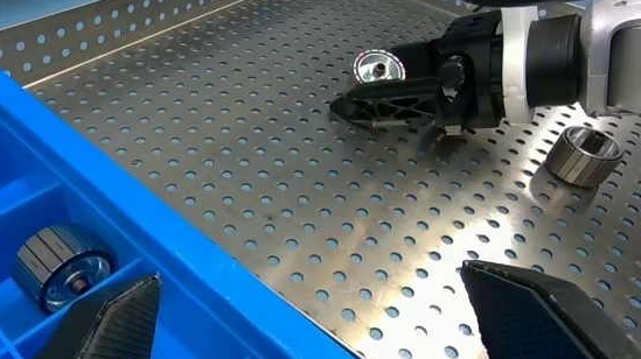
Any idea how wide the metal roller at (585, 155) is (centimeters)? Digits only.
3.8

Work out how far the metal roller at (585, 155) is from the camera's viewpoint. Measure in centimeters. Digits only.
29.0

